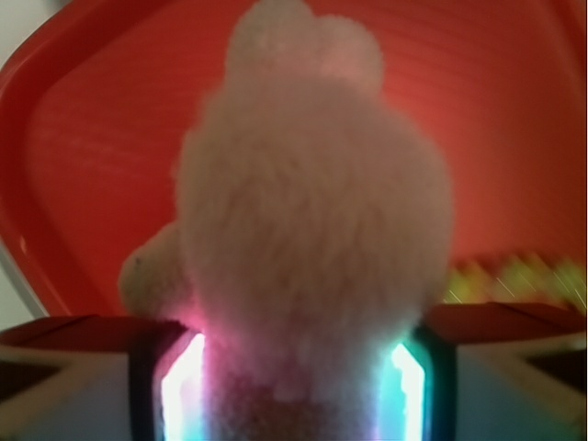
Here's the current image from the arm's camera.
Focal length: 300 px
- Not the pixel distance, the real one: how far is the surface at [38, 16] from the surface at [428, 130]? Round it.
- 9 in.
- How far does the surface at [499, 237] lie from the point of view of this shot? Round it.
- 7 in.
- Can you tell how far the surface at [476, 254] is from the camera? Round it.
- 7 in.
